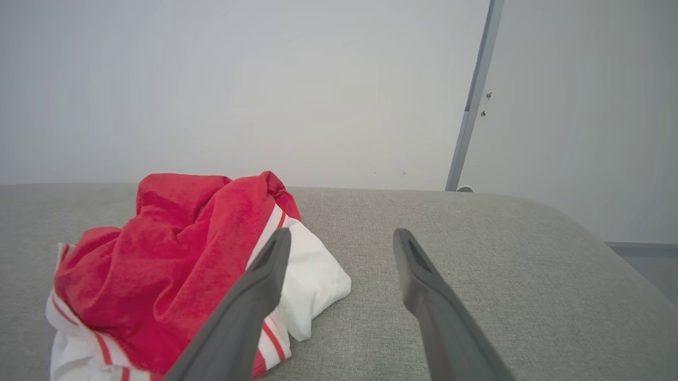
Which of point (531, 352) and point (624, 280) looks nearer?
point (531, 352)

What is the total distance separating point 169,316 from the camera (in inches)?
6.36

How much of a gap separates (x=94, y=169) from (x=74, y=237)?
1.313ft

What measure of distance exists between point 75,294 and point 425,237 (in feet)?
0.99

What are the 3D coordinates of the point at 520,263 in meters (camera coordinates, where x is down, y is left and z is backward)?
(0.076, -0.191, -0.266)

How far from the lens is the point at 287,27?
456 mm

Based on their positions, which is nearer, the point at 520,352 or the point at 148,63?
the point at 520,352

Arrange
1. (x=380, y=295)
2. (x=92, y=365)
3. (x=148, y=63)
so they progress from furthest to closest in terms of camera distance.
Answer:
1. (x=148, y=63)
2. (x=380, y=295)
3. (x=92, y=365)

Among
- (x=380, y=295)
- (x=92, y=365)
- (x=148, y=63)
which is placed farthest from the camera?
(x=148, y=63)

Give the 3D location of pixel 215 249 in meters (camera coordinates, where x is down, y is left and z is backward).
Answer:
(0.044, 0.091, -0.195)

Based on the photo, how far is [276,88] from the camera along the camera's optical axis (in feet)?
1.66

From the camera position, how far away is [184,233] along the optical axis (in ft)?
0.70

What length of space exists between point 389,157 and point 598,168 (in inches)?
21.11

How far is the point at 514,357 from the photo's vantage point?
0.597ft

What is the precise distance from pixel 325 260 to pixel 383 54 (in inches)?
16.16

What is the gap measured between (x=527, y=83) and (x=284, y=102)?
51.0cm

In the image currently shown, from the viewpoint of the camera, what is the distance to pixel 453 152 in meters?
0.57

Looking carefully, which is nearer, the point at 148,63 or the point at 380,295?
the point at 380,295

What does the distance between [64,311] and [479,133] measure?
0.69 metres

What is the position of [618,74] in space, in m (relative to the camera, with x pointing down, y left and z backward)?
(-0.248, -0.599, -0.520)

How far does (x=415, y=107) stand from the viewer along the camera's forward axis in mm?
522

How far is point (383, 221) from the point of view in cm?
32.7

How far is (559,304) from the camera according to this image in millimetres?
222
